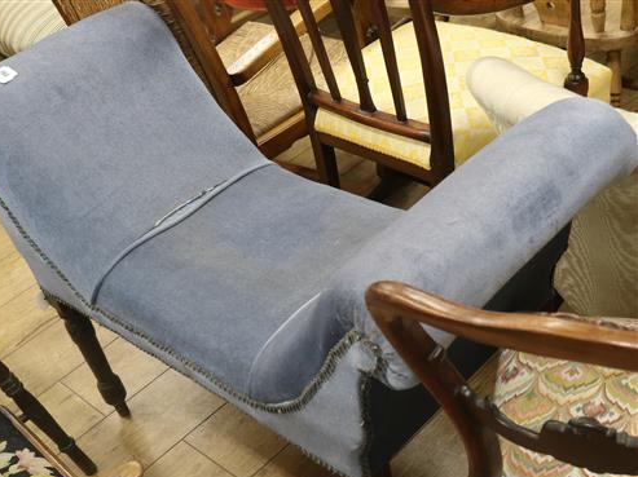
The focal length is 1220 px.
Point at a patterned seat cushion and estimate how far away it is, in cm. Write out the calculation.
Pixel: (457, 89)
Edge pixels: (315, 120), (607, 69)
Apparent size = √((607 - 315)² + (120 - 69)²) = 296 px
Physical size ≈ 53.3 cm
Distance = focal length · physical size / apparent size = 1220 · 53.3 / 296 = 219.7 cm
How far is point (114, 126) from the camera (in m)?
1.969
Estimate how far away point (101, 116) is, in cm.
196.2
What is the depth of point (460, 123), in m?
2.079
